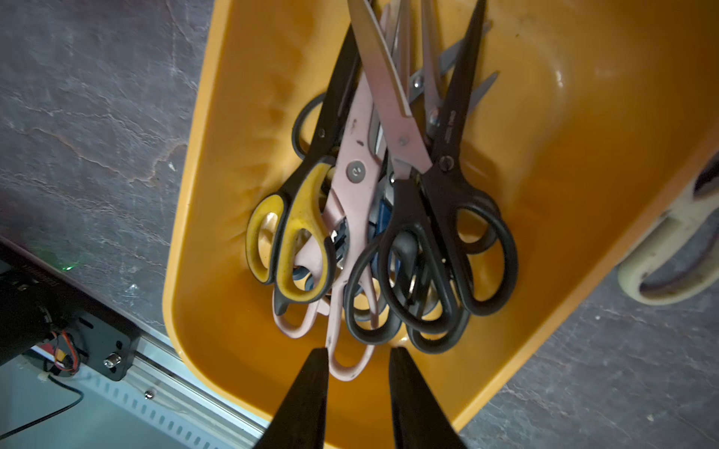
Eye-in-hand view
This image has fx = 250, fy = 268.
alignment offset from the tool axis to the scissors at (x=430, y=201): Right: 4 cm / up: 4 cm
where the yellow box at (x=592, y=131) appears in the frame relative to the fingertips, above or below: Above
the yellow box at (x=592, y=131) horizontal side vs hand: Right
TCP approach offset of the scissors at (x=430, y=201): 5 cm
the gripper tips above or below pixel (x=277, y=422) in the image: Above
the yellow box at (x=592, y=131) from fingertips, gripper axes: Right: 10 cm / up: 7 cm / forward: 5 cm
